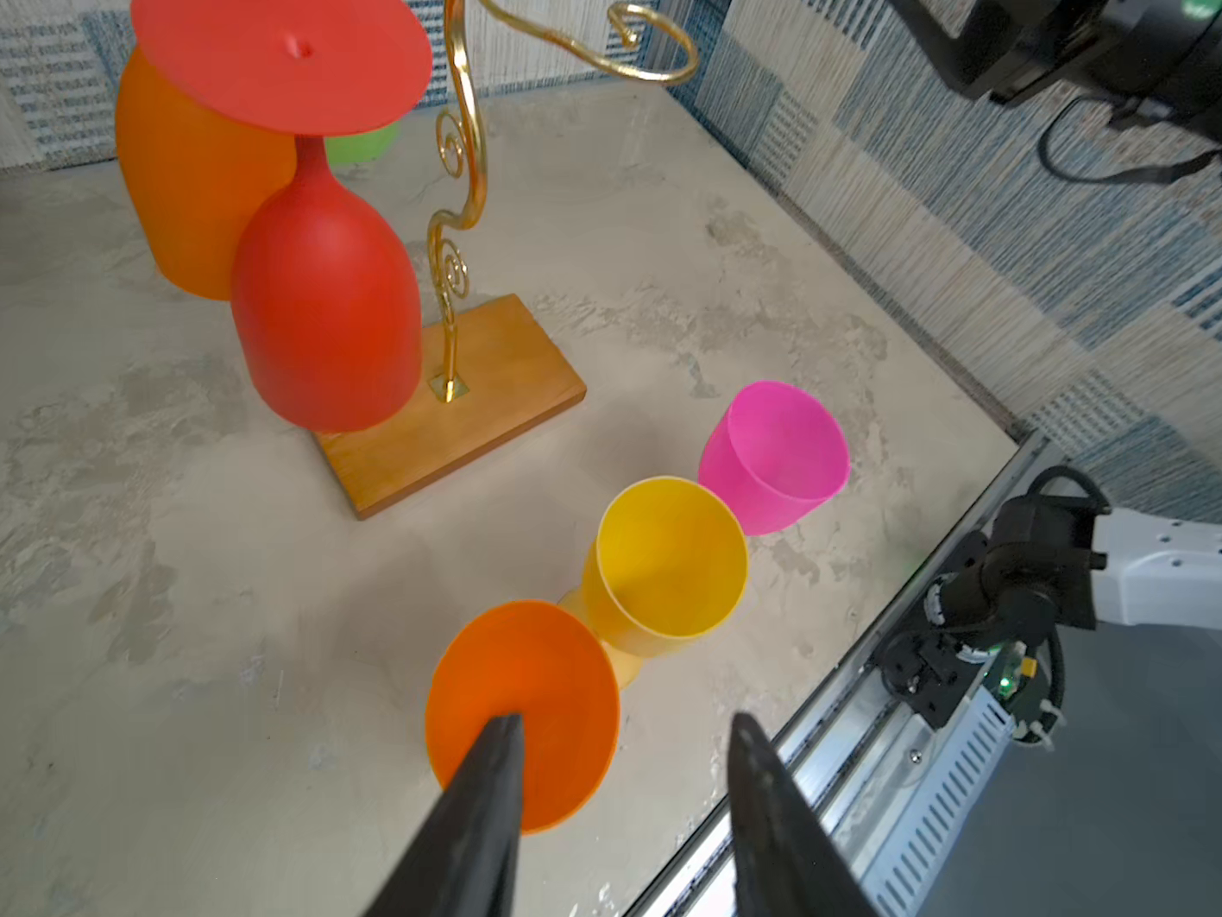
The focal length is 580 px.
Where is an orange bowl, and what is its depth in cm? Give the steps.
Pixel: (524, 663)
Opposite edges: (439, 662), (611, 759)
Size in pixels = √((611 - 439)² + (759 - 662)²) = 197 px
Actual size ≈ 8.4 cm
Depth = focal length × actual size / size in pixels = 580 × 8.4 / 197 = 24.7 cm
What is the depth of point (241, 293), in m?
0.24
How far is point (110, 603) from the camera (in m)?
0.36
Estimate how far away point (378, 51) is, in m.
0.18
